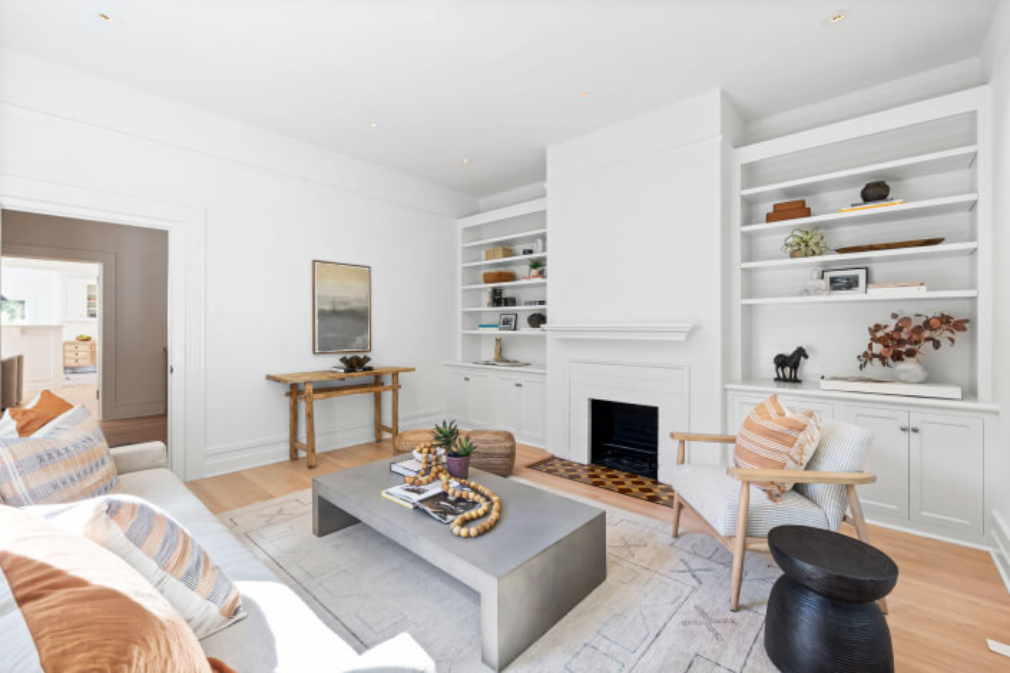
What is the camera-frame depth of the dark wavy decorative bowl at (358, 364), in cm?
442.6
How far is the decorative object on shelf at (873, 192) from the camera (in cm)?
298.2
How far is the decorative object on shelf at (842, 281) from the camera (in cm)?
315.4
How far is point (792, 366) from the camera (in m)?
3.35
